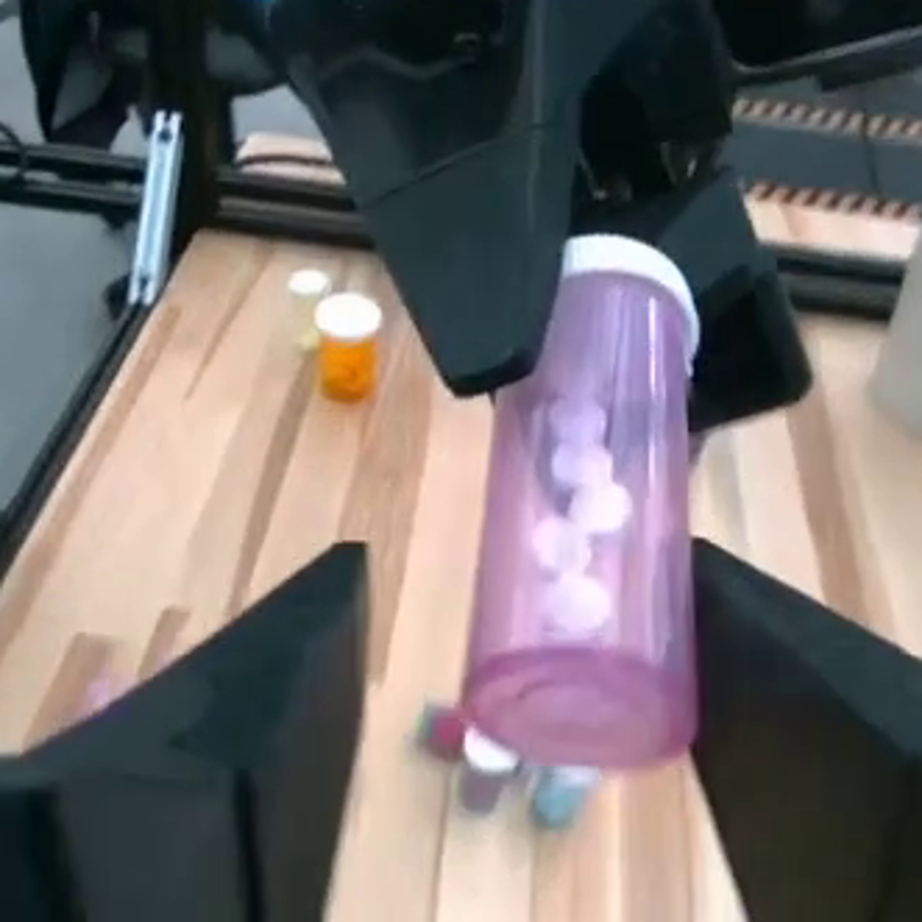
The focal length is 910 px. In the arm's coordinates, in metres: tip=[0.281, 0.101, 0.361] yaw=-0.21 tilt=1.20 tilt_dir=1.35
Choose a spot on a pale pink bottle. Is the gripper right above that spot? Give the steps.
Pale pink bottle: pixel (577, 675)
Spot straight below the gripper: (515, 580)
Gap right in the image ≈ 0.004 m
Gap up in the image ≈ -0.021 m
Image right, in the arm's axes = (cos(yaw), sin(yaw)) = (cos(-0.21), sin(-0.21)) = (0.978, -0.208)
Image up, in the arm's axes = (-sin(yaw), cos(yaw)) = (0.208, 0.978)
Move = gap right × image right + gap up × image up = 0.004 × (0.978, -0.208) + (-0.021) × (0.208, 0.978) = (0.000, -0.021) m
Target = tip + move = (0.281, 0.101) + (0.000, -0.021) = (0.281, 0.080) m
Distance to move = √(0.000² + (-0.021)²) = 0.021 m
Lined up (within 0.02 m)? 0.021 ≥ 0.02, so no
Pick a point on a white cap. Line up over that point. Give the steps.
White cap: pixel (603, 252)
Spot straight below the gripper: (515, 580)
Gap right in the image ≈ 0.012 m
Gap up in the image ≈ 0.037 m
Image right, in the arm's axes = (cos(yaw), sin(yaw)) = (cos(-0.21), sin(-0.21)) = (0.978, -0.208)
Image up, in the arm's axes = (-sin(yaw), cos(yaw)) = (0.208, 0.978)
Move = gap right × image right + gap up × image up = 0.012 × (0.978, -0.208) + 0.037 × (0.208, 0.978) = (0.019, 0.034) m
Target = tip + move = (0.281, 0.101) + (0.019, 0.034) = (0.300, 0.135) m
Distance to move = √(0.019² + 0.034²) = 0.039 m
Lined up before moving (within 0.02 m)? 0.039 ≥ 0.02, so no
